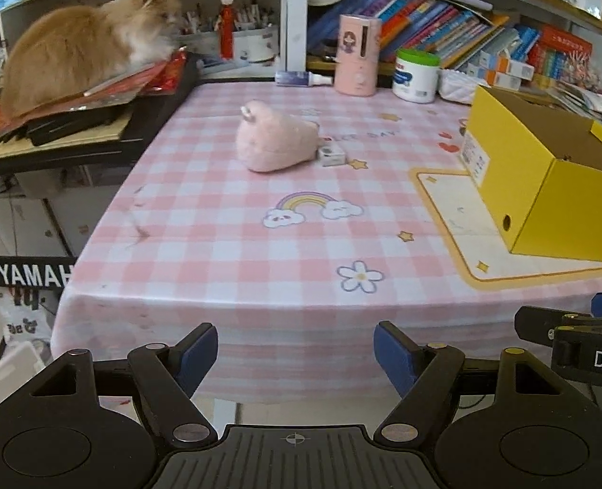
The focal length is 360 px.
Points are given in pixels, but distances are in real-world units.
Input: Point (476,352) from point (205,33), distance?
Output: ~89.5cm
Input: Which one is closer up, point (476,352) or point (205,33)?
Output: It looks like point (476,352) is nearer.
Input: In this photo, does point (7,237) lie less than 200cm from the point the shot was taken from? (yes/no)
Output: Yes
Input: I'd like to know which is nearer the camera: point (331,368) or point (135,180).
Output: Point (331,368) sits closer.
Input: What's the distance from my viewpoint to point (529,198)?
Output: 29.3cm.
Input: How far does the camera sit from point (466,303)?
Output: Estimated at 28.3cm.
